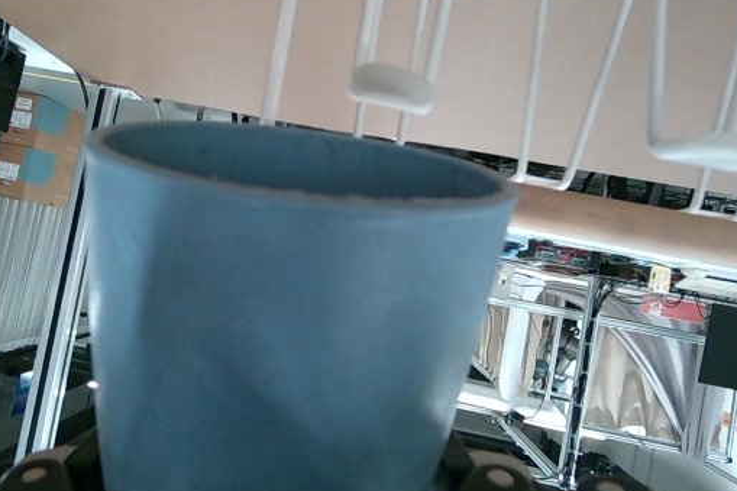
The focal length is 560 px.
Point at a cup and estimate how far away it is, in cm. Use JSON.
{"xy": [281, 342], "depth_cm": 7.9}
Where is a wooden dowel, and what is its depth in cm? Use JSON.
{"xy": [630, 220], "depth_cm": 16.5}
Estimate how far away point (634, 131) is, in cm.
61.6
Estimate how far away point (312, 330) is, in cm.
7.8
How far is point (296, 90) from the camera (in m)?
0.711
